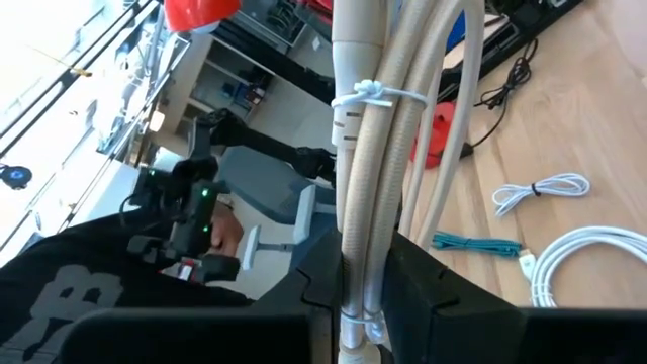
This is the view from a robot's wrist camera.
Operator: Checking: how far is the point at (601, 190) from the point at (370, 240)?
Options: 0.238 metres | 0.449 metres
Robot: 0.449 metres
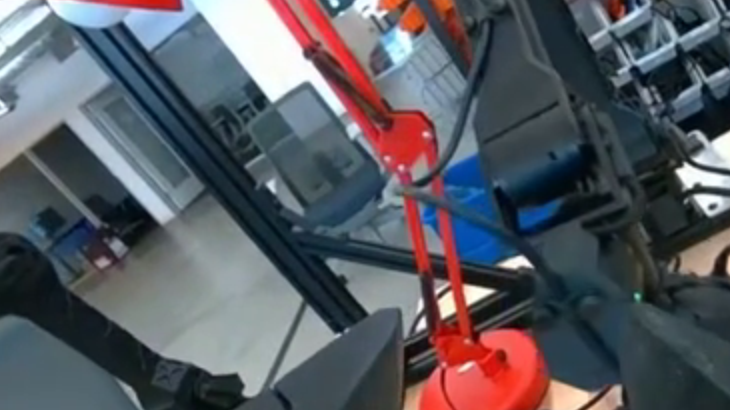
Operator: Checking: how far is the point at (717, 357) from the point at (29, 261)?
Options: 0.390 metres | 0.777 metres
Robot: 0.777 metres
